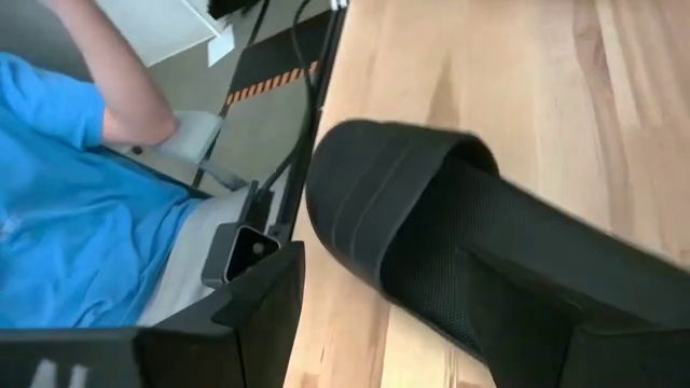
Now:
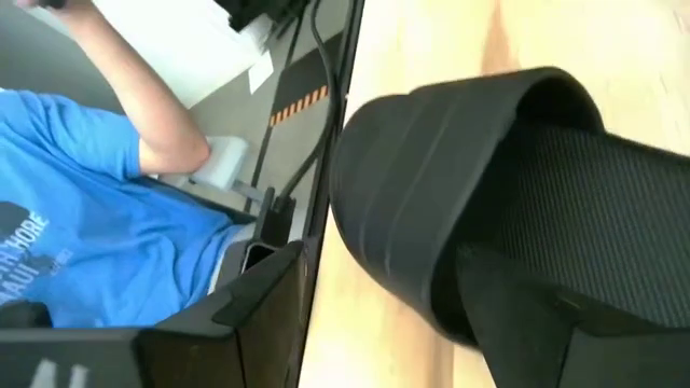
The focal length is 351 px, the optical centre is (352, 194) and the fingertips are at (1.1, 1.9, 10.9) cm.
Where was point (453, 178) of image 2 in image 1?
[403, 196]
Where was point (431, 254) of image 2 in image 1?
[382, 248]
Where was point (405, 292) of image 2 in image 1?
[362, 271]
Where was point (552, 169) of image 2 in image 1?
[466, 196]
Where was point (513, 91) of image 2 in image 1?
[446, 146]
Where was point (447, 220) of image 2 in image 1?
[393, 227]
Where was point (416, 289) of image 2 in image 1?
[371, 270]
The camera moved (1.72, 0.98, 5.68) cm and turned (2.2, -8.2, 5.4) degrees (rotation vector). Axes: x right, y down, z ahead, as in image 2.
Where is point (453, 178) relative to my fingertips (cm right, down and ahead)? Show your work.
In image 1: (403, 196)
Lens distortion: small
Corrected for the turn = (403, 196) rotated by (-2.2, 8.2, -5.4) degrees = (456, 202)
Disparity in y = 202 - 178 = 24 px
Pixels from centre = 202 - 194 = 8 px
Depth = (focal length * move down - pixels from centre * move ahead) / disparity = (351 * 0.98 - 8 * 5.68) / 24 = (343.98 - 45.44) / 24 = 298.54 / 24 = 12.4 cm
Right of the camera = (x - centre x) * depth / focal length = (453 - 352) * 12.4 / 351 = 3.6 cm
Down from the camera = (y - centre y) * depth / focal length = (178 - 194) * 12.4 / 351 = -0.6 cm
Offset = (right, down, depth) - fingertips = (3.6, -0.6, 12.4) - (1.1, 1.9, 10.9) = (2.5, -2.5, 1.5) cm
Would closing now pinch that exact spot? no
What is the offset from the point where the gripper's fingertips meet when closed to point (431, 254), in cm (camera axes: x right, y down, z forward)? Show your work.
In image 1: (382, 248)
Lens distortion: small
Corrected for the turn = (382, 248) rotated by (-2.2, 8.2, -5.4) degrees = (440, 258)
Disparity in x = 440 - 431 = 9 px, too small to triangulate
Depth ~ 11.3 cm
Right of the camera = (x - centre x) * depth / focal length = (431 - 352) * 11.3 / 351 = 2.5 cm
Down from the camera = (y - centre y) * depth / focal length = (254 - 194) * 11.3 / 351 = 1.9 cm
Offset = (right, down, depth) - fingertips = (2.5, 1.9, 11.3) - (1.1, 1.9, 10.9) = (1.4, 0.0, 0.4) cm
Would closing now pinch that exact spot? yes
